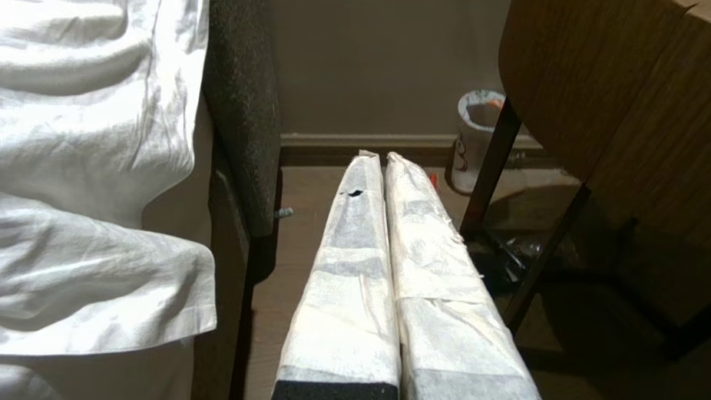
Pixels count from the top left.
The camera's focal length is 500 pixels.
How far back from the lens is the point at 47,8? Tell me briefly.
About 26 cm.

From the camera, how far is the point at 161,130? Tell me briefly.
Somewhere near 30 cm.

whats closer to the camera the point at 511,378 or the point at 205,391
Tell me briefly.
Looks like the point at 511,378.

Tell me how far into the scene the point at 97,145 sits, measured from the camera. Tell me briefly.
Its depth is about 25 cm.

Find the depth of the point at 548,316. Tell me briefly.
Its depth is about 84 cm.

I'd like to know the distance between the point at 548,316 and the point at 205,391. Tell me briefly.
Roughly 58 cm.

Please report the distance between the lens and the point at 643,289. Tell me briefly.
Its depth is about 86 cm.

